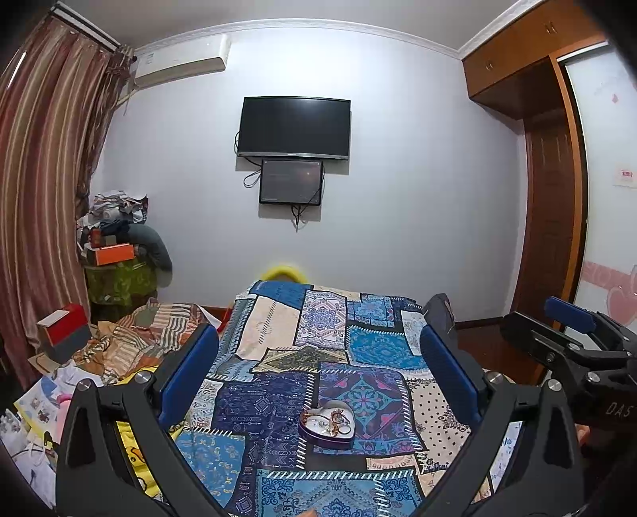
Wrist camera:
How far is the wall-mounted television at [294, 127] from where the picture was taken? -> 1.42 m.
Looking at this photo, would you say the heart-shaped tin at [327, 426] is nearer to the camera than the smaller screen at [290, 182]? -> Yes.
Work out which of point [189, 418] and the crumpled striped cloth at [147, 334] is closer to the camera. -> Point [189, 418].
